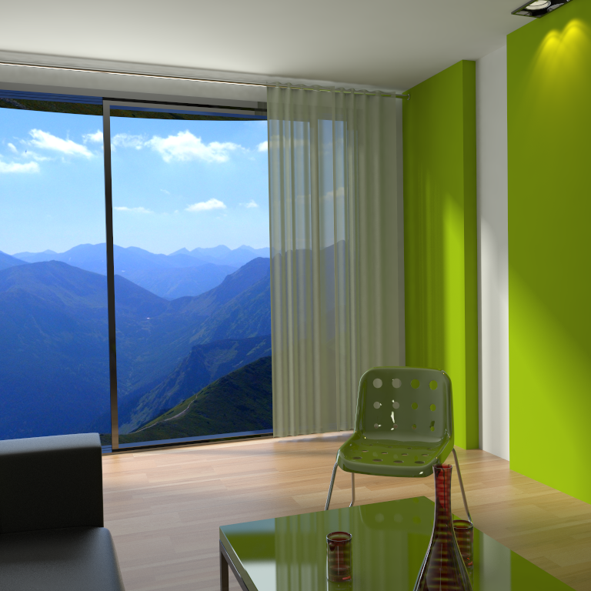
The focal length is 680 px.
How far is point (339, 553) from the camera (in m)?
1.930
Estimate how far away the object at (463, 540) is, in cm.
204.8
